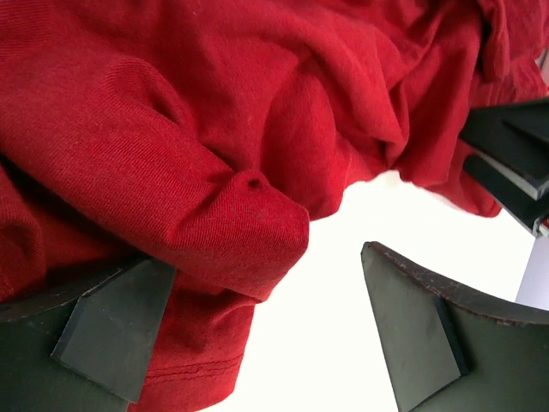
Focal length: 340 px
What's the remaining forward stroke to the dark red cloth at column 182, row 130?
0.011m

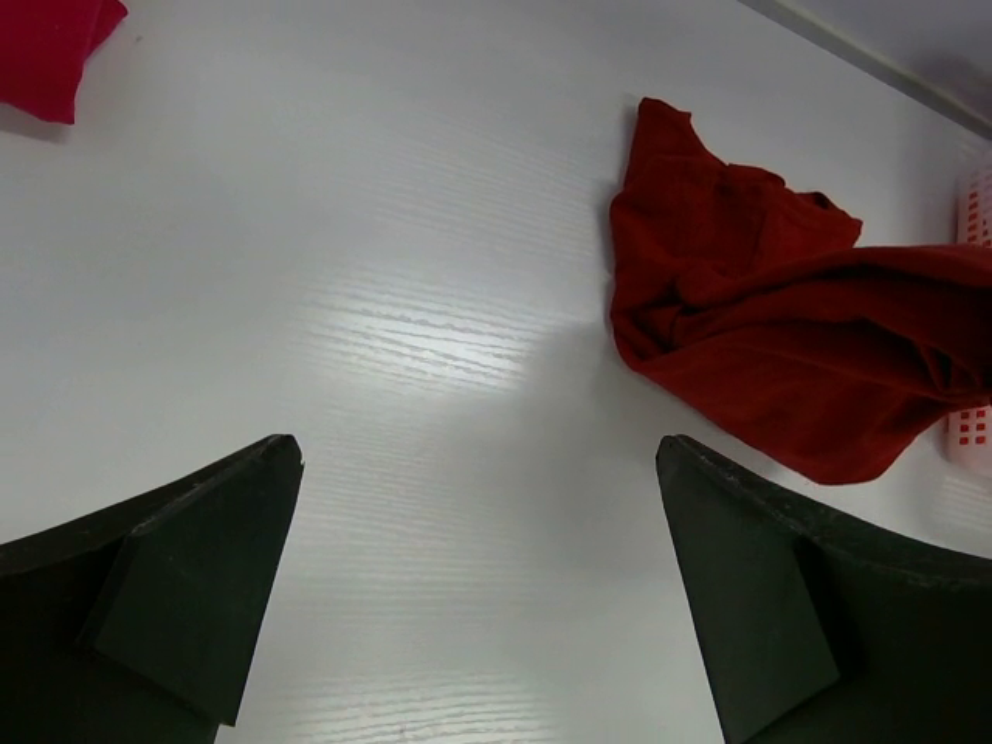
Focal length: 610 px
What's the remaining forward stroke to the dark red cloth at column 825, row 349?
0.105m

